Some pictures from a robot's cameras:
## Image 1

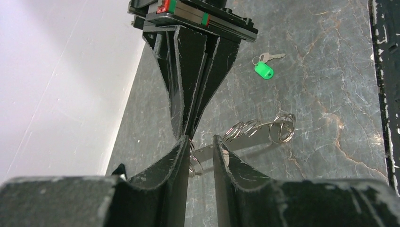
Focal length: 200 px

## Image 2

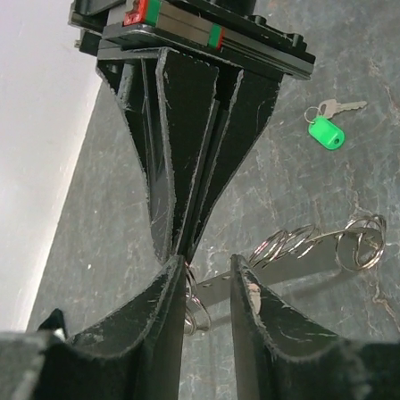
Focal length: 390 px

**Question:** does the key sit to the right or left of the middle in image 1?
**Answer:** Right.

